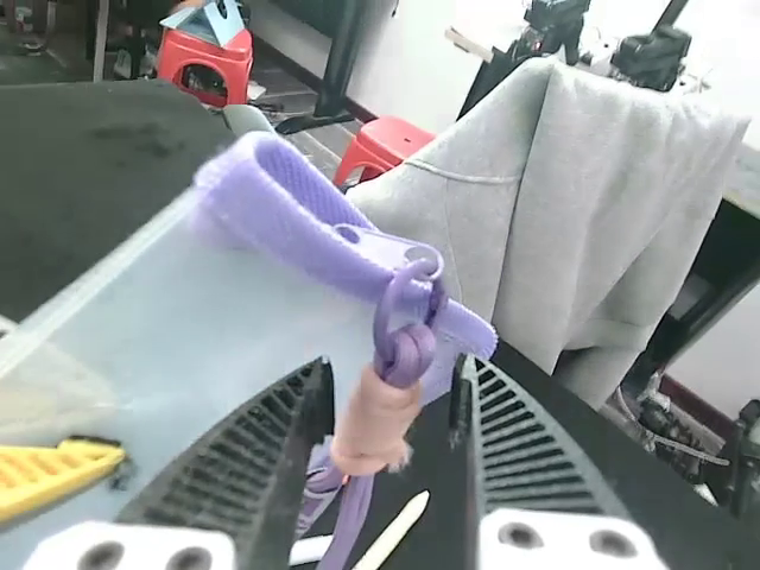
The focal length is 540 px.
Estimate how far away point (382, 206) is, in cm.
58.1
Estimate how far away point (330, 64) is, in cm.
237.0
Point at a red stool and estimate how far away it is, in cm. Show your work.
Location: (183, 50)
Edge pixels: (158, 67), (249, 68)
Size in the image = √((249 - 158)² + (68 - 67)²) = 91 px
Actual size ≈ 25.9 cm
Distance = focal length · actual size / size in the image = 540 · 25.9 / 91 = 153.7 cm
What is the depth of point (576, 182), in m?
0.543
